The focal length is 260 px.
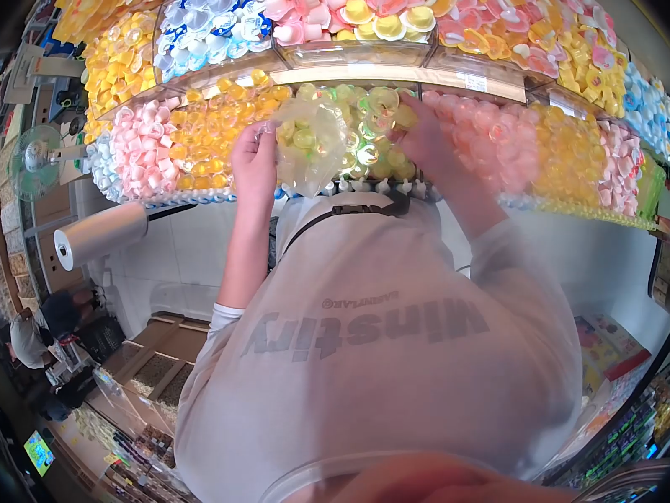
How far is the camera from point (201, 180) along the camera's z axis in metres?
0.56

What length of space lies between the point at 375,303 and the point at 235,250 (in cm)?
21.5

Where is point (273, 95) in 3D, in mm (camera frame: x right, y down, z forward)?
(-141, -359, 503)

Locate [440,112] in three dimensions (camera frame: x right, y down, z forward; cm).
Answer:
(25.0, -33.0, 50.9)

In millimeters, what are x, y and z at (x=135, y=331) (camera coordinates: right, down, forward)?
(-1883, 743, 1803)

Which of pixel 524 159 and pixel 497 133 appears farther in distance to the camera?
pixel 524 159

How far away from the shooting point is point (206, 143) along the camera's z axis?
1.722 ft

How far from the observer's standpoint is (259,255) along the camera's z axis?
0.37 metres

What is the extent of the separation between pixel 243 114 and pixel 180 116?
0.652 feet

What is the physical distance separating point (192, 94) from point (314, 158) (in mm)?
397

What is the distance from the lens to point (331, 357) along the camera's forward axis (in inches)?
8.29

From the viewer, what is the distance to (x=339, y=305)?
0.851 ft

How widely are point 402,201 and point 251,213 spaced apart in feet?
0.87

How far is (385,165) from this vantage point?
0.56m

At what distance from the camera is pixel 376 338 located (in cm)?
22.3

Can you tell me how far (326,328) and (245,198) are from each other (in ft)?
0.66

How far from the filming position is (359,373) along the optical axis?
19.5cm

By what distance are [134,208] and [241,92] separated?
0.41 meters

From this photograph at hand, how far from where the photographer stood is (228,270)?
37.0cm
